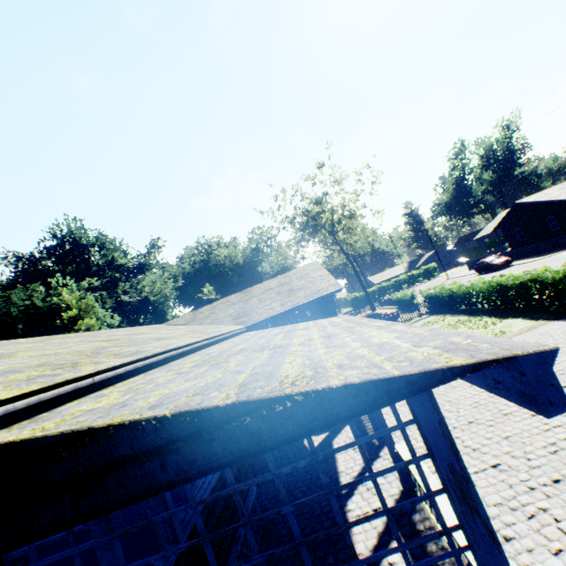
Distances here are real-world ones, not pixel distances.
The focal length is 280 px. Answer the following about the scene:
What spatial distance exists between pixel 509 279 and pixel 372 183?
89.4 ft

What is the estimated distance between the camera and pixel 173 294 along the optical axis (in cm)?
4397

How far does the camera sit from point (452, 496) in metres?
2.14

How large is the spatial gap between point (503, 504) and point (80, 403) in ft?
21.4

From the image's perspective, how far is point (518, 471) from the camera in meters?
5.24

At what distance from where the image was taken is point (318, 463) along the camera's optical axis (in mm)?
2299

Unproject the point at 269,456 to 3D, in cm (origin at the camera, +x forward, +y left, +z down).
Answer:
(233, 11, 143)

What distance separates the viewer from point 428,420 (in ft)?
7.23

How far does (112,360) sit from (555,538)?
6.68 metres

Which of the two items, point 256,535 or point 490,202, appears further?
point 490,202

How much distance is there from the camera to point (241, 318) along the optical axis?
508 inches

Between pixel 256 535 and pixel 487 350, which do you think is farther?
pixel 256 535

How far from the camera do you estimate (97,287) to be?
40.2m

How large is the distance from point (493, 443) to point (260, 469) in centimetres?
592

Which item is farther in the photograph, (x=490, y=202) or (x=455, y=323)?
(x=490, y=202)

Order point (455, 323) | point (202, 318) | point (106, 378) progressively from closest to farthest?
1. point (106, 378)
2. point (202, 318)
3. point (455, 323)

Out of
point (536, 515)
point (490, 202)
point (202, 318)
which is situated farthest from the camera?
point (490, 202)

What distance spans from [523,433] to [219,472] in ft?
21.2

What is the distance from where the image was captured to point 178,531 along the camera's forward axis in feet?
12.3

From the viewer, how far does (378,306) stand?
46.2 meters

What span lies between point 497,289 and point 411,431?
1214cm

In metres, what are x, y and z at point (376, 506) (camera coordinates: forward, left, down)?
(5.77, -1.90, 4.55)

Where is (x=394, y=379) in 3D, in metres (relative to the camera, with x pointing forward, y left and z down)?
(1.77, -0.70, 0.61)
